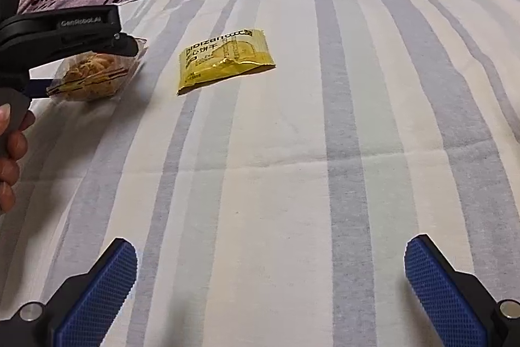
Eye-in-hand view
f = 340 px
Estimate the camera's range to the yellow packet near (x=237, y=53). No need to be exact. 24 cm
